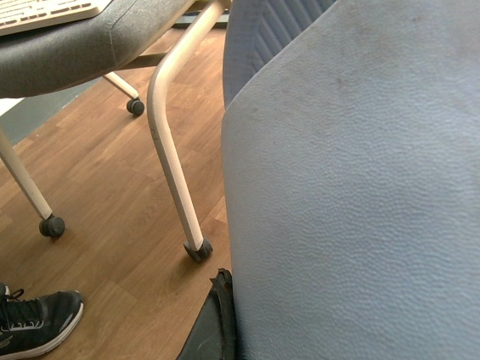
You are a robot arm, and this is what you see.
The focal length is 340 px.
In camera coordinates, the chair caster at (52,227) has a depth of 85 centimeters.
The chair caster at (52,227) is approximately 6 centimeters in width.
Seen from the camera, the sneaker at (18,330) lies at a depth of 61 centimeters.
